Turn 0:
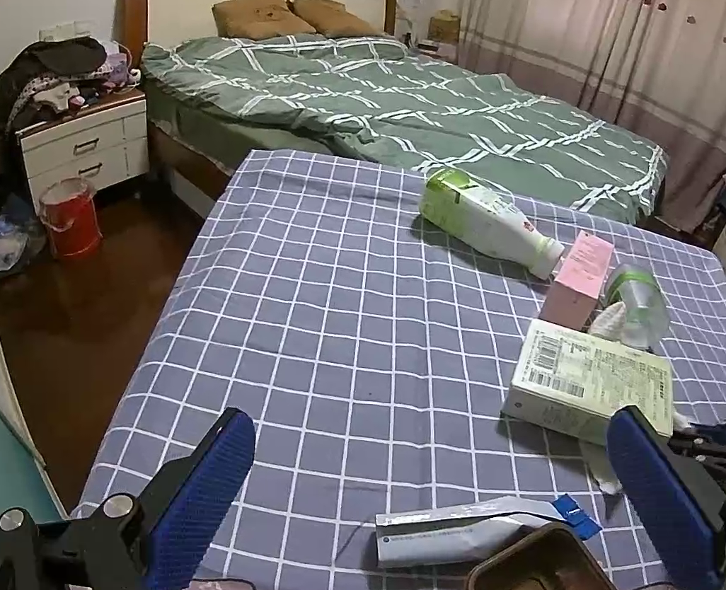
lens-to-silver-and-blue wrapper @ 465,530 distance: 0.18 m
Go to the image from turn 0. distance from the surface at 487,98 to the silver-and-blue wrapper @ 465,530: 1.88 m
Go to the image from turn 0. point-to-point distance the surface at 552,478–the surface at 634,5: 3.17 m
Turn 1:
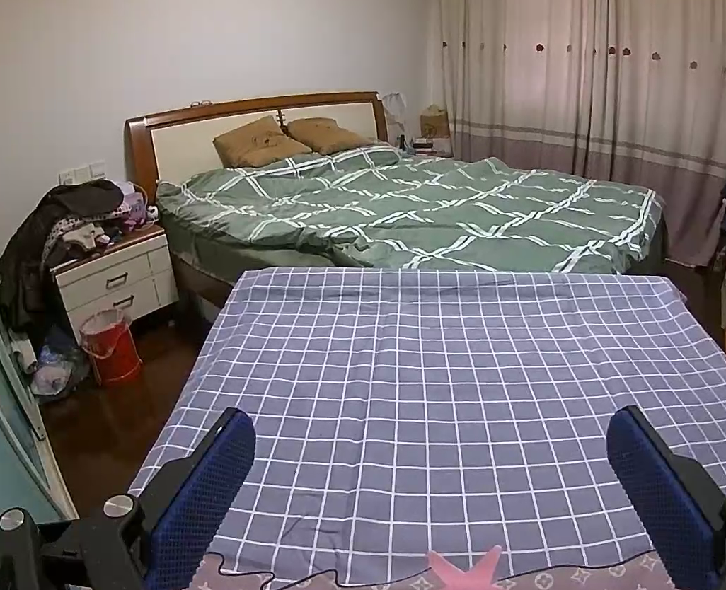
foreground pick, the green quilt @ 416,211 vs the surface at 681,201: the green quilt @ 416,211
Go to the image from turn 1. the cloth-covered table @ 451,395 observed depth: 0.40 m
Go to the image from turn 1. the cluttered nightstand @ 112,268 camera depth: 1.69 m
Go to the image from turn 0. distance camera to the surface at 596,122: 1.85 m
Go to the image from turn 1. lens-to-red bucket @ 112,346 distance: 1.57 m
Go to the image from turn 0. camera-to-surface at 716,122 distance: 1.96 m
